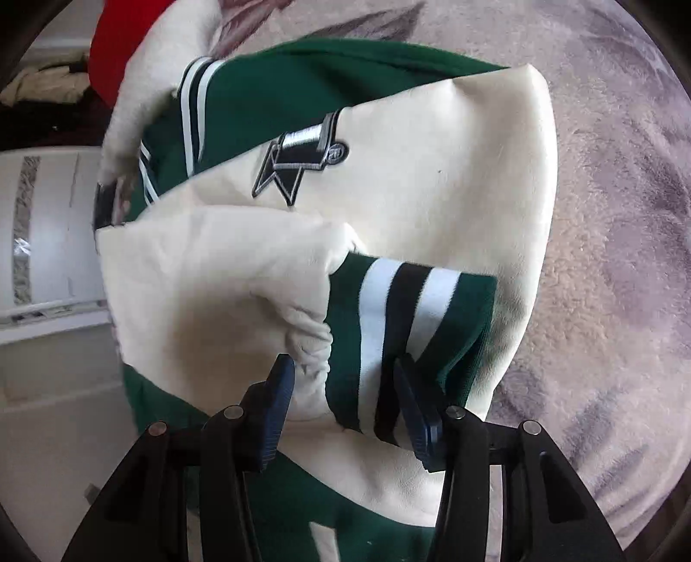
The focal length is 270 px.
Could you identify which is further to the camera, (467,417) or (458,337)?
(458,337)

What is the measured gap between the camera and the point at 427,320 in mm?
109

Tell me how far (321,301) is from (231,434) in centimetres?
7.7

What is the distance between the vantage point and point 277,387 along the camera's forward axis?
0.088 metres

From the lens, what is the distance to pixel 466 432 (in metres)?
0.063

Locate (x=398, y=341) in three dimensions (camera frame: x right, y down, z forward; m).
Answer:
(0.025, 0.023, 0.115)

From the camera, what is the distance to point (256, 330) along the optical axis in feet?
0.475

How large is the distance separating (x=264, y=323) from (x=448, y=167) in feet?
0.479

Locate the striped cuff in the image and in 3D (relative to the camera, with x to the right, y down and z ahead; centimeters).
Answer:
(410, 329), at (3.0, 1.7, 11.3)

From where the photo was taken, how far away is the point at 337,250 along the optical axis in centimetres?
13.0

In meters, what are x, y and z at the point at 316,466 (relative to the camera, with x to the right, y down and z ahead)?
(-0.015, 0.100, 0.125)

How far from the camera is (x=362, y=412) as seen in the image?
4.84 inches

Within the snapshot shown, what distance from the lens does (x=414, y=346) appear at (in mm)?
112

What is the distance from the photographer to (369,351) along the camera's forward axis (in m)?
0.121

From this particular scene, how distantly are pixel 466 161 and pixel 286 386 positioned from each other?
161mm

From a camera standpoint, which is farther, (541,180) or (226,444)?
(541,180)

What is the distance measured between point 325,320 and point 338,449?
0.074m

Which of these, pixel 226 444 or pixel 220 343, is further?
pixel 220 343

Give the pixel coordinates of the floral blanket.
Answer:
[605,216]
